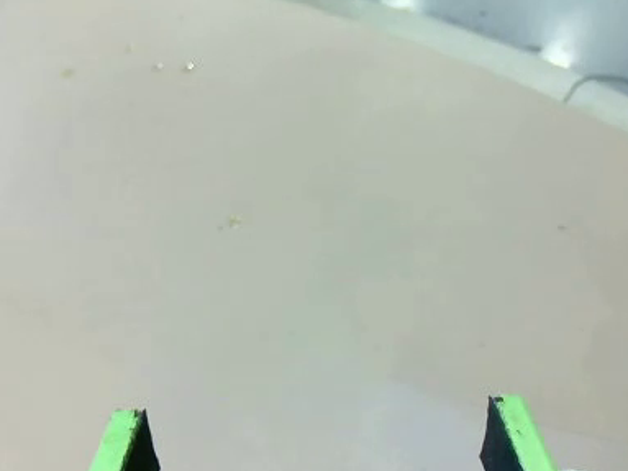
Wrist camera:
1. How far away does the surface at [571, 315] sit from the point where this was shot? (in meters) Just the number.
0.285
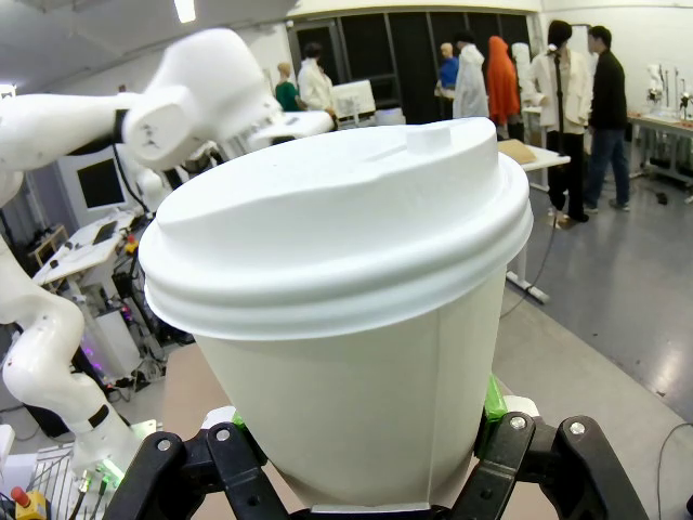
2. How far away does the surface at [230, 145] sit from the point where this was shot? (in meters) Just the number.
0.398
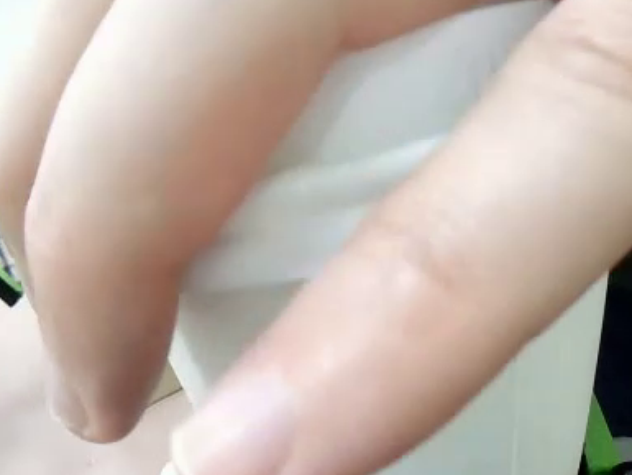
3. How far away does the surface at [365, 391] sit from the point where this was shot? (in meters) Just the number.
0.053
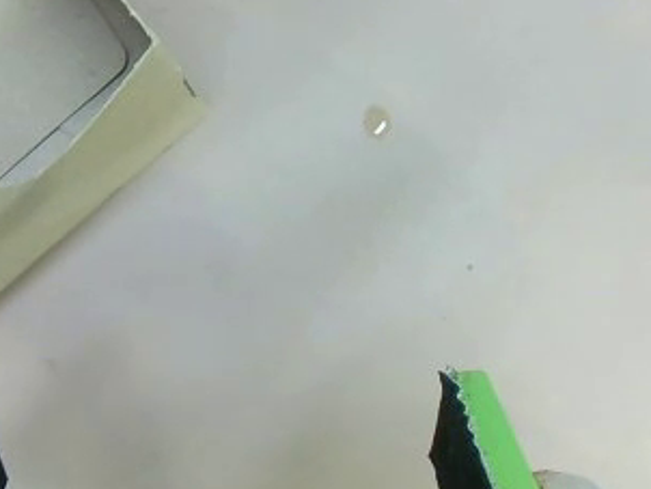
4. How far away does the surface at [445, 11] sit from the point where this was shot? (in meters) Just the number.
0.242
